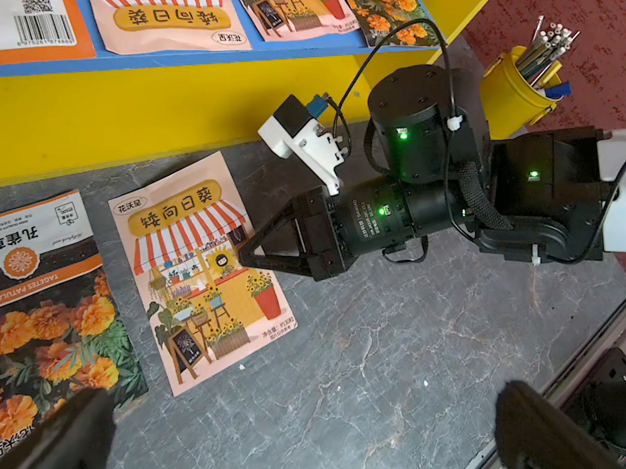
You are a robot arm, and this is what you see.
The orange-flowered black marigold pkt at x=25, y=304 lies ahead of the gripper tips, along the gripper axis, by 175 mm.
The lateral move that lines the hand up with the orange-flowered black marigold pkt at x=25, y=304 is 215 mm to the left.
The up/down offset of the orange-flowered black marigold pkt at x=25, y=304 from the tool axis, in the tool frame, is 136 mm down.
